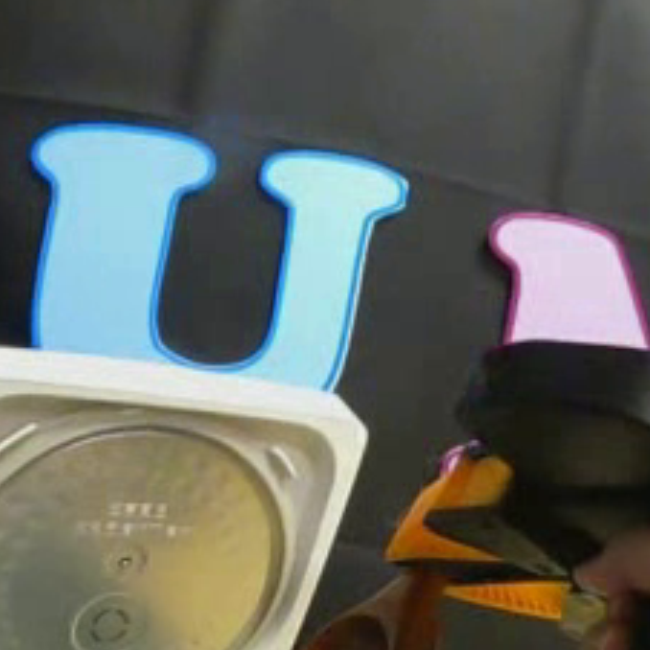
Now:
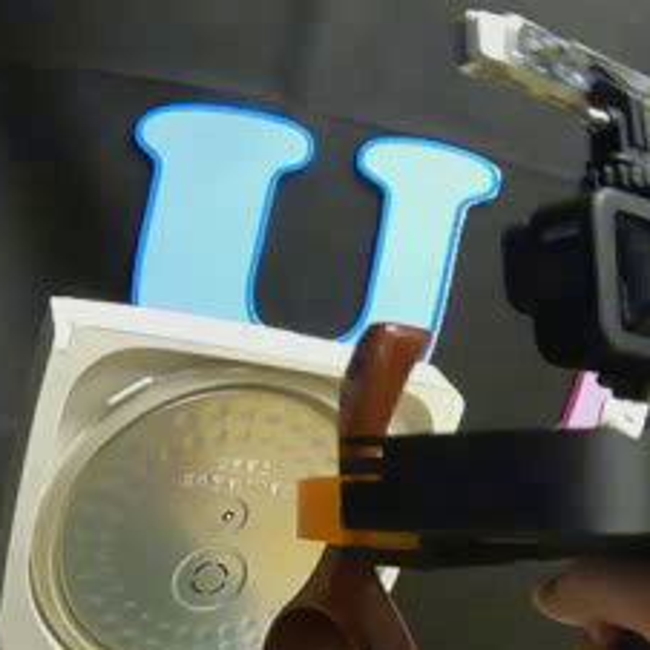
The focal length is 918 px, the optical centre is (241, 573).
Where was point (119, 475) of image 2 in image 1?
[7, 526]
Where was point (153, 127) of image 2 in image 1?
[52, 150]
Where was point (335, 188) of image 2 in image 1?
[238, 206]
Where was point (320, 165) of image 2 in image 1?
[223, 183]
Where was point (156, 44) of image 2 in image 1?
[55, 63]
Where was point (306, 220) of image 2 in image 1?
[209, 240]
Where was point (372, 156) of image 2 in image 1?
[276, 172]
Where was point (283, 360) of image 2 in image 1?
[173, 400]
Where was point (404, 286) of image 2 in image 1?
[311, 304]
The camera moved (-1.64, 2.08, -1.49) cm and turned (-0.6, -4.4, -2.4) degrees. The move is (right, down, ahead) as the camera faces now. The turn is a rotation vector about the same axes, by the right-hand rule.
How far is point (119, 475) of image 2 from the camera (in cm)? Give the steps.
Match in image 1: (7, 526)
Lens distortion: too large to triangulate
Depth by eye: about 46.5 cm
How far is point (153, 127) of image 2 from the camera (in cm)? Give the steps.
Match in image 1: (52, 150)
Lens distortion: too large to triangulate
Depth by eye: about 73.8 cm
